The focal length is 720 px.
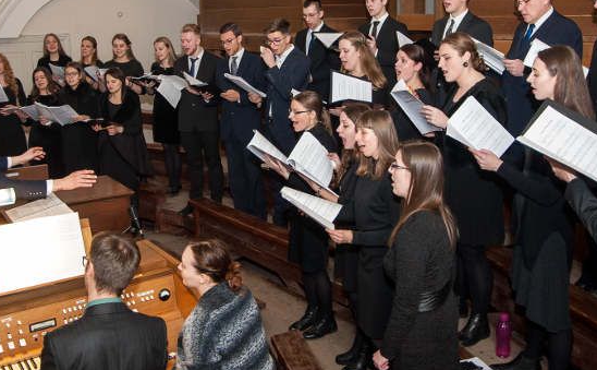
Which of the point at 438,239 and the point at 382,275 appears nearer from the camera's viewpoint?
the point at 438,239

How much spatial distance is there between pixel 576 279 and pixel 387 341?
1.96 metres

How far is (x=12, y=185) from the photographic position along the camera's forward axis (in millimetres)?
3598

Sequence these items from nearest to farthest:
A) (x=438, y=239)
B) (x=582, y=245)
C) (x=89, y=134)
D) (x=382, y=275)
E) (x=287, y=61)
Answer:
(x=438, y=239) < (x=382, y=275) < (x=582, y=245) < (x=287, y=61) < (x=89, y=134)

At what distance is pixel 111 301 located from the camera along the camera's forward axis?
8.22 feet

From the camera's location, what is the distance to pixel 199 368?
103 inches

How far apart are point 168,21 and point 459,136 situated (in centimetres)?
746

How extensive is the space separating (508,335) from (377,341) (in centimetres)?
86

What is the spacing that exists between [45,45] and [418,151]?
591 centimetres

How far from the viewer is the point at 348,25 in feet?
23.5

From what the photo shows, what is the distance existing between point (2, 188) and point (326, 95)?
3.03m

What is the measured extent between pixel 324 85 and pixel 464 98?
245 cm

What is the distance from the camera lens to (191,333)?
8.61 ft

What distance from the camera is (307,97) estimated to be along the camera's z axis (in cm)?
411

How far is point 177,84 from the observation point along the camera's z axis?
6.03m

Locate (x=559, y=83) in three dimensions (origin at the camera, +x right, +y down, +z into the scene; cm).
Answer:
(106, -41, 289)

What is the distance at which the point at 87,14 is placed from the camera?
9.30 meters

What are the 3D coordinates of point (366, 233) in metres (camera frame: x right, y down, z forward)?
(0.31, 0.22, 3.30)

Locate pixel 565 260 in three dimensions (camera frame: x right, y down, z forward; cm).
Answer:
(116, 33, 310)

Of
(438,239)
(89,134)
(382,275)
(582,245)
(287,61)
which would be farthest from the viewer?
(89,134)

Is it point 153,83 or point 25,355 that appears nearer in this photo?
point 25,355

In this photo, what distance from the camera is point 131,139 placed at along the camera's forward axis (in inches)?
256

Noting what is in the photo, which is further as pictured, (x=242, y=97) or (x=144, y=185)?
(x=144, y=185)
